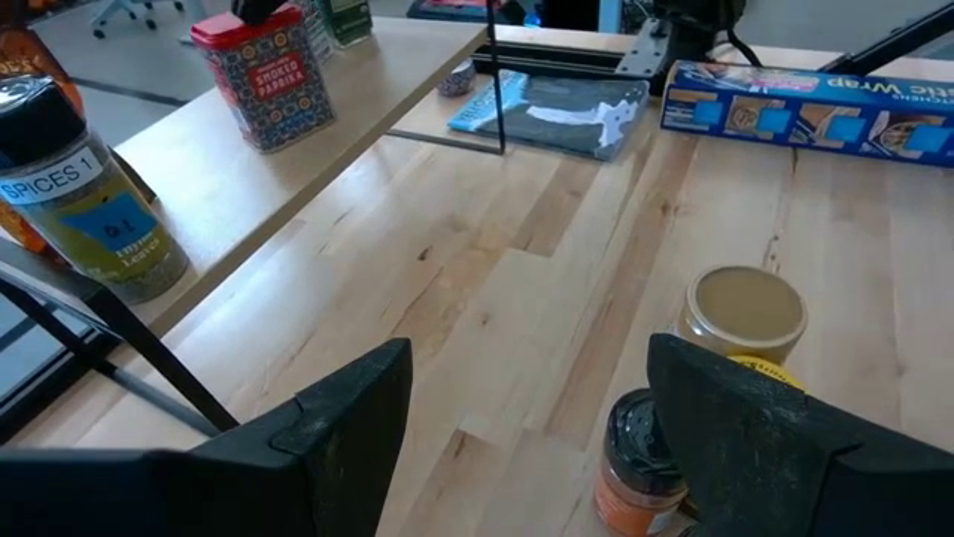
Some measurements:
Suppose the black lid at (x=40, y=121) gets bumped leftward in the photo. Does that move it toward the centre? no
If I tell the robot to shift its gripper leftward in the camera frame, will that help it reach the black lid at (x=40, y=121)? yes
